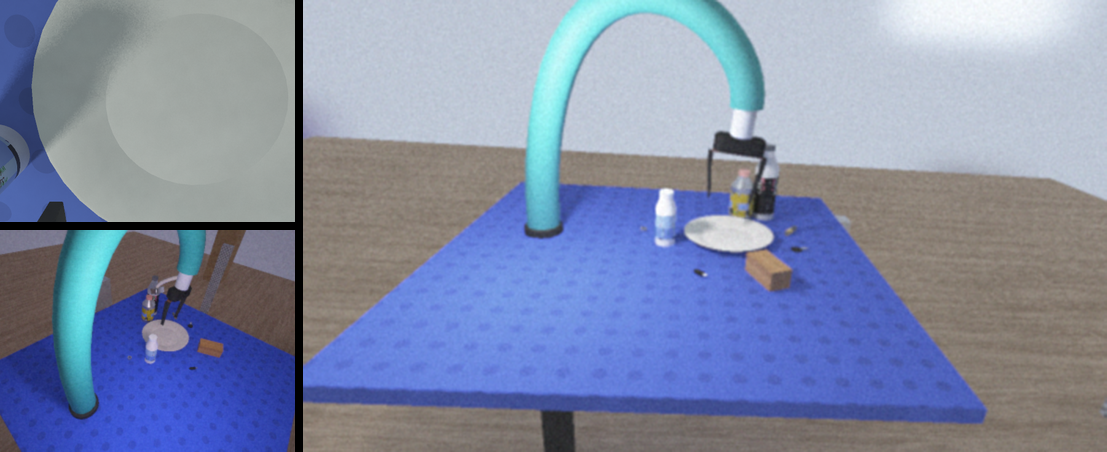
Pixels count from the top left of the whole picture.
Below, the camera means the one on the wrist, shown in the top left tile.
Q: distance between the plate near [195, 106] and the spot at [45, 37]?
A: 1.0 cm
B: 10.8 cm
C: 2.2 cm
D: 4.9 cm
B

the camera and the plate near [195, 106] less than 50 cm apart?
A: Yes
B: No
A

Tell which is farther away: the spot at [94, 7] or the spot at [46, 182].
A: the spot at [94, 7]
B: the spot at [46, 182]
B

